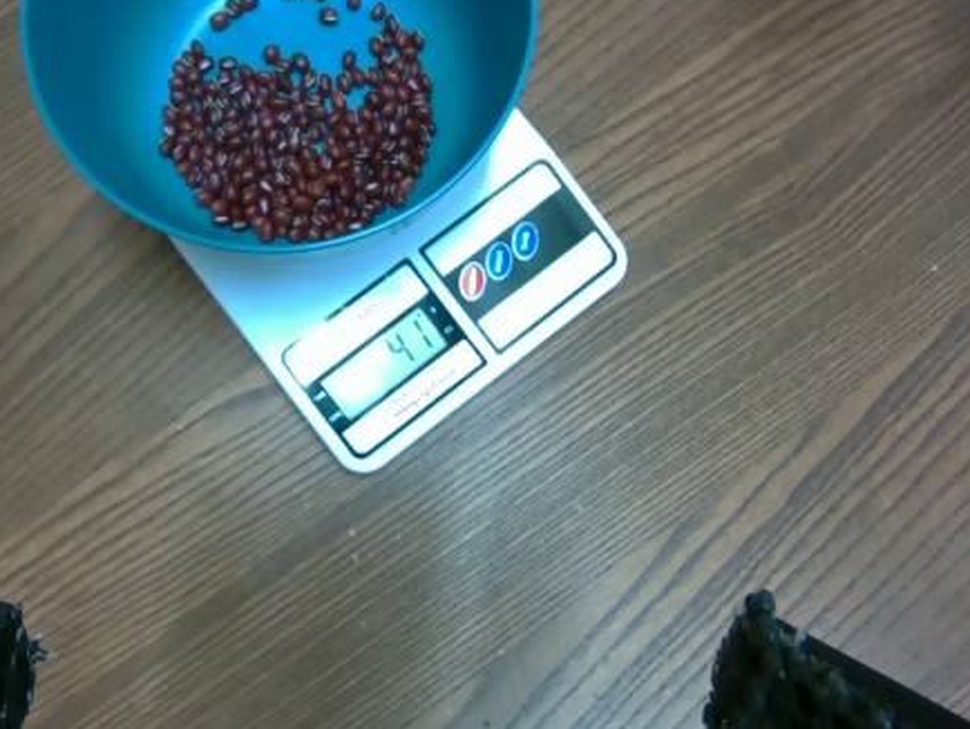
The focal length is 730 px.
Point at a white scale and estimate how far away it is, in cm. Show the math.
Position in the image: (390, 320)
Edges: (264, 364), (550, 149)
Size in pixels = sqrt((550 - 264)^2 + (364 - 149)^2) = 358 px
True size: about 15.2 cm
Depth = focal length * true size / size in pixels = 730 * 15.2 / 358 = 31.0 cm
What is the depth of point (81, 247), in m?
0.328
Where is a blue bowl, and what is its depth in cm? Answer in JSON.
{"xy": [110, 32], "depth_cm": 27.1}
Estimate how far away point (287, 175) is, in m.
0.284
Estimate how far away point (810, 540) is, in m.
0.311
